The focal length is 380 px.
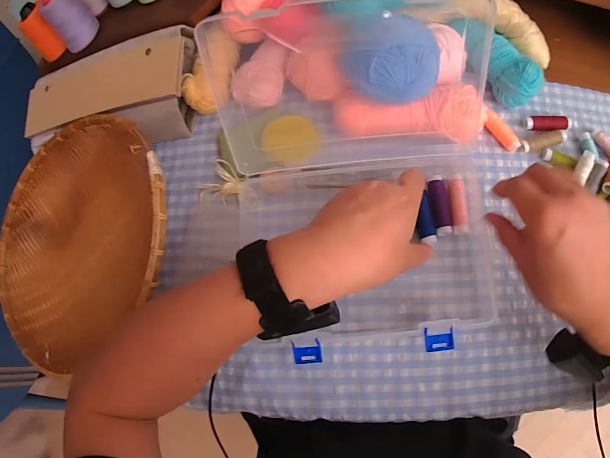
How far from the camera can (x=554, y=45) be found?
0.388 meters

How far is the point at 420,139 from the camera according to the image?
39.1cm

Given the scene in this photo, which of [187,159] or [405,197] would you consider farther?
[187,159]

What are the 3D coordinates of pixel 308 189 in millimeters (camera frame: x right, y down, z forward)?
(3, -41, 399)

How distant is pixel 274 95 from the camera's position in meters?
0.412

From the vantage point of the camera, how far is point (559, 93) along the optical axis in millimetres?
368

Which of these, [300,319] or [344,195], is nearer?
[300,319]

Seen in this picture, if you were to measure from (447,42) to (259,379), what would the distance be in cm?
39.6

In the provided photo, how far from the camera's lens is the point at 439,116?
0.346 meters

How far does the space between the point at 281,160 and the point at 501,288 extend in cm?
26.8

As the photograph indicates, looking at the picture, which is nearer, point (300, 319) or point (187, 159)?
point (300, 319)

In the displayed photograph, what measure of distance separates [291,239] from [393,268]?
0.082 m

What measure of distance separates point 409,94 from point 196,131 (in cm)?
27.0

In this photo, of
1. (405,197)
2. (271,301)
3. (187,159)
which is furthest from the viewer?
(187,159)

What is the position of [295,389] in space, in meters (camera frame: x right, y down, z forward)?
(-0.016, 0.159, 0.355)

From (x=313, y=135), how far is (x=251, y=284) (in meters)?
0.220

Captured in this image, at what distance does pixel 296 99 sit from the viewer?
1.424 ft

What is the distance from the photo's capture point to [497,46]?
0.349 m

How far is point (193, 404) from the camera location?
1.254ft

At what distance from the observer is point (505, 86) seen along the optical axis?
34.4 cm

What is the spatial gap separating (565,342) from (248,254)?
26.5 cm

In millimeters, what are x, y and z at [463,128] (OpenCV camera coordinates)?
(153, -103, 343)

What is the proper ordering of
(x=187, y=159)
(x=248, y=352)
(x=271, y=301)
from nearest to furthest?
(x=271, y=301), (x=248, y=352), (x=187, y=159)
